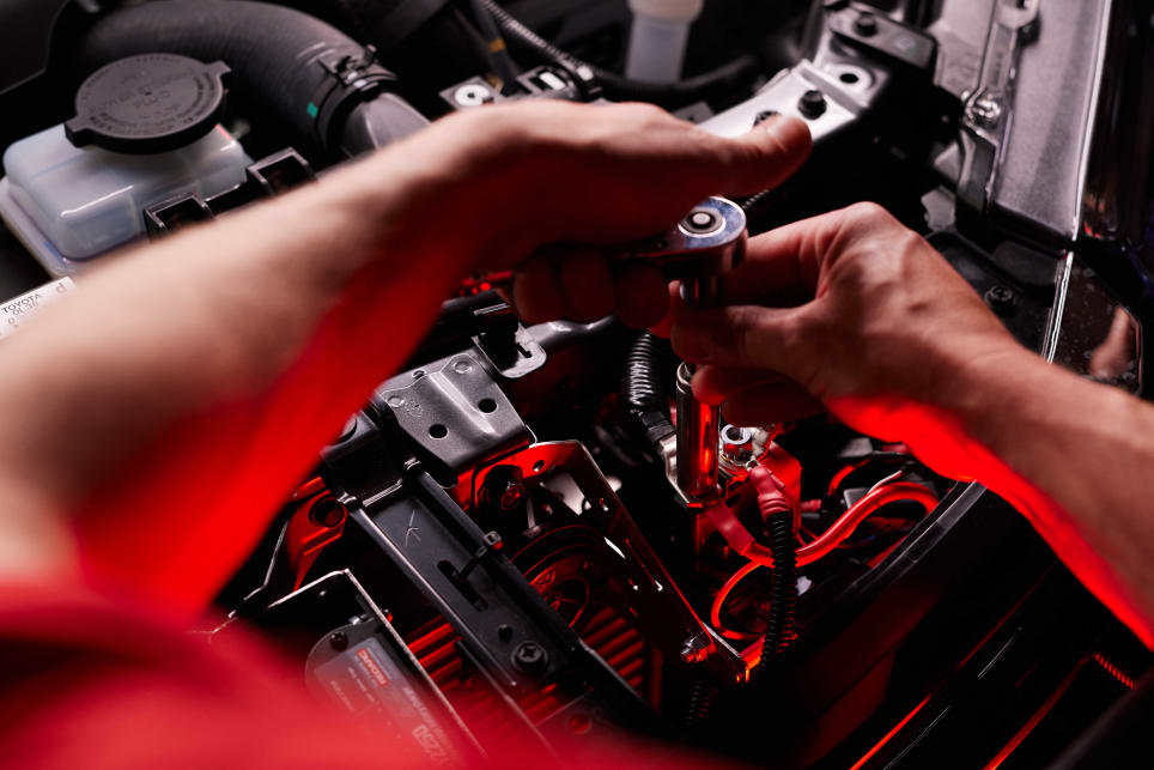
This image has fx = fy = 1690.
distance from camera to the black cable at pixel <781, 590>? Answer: 699 millimeters
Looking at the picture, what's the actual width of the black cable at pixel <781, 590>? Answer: 11 millimeters
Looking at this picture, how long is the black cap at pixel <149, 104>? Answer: 83 millimeters
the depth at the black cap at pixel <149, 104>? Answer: 850 millimeters
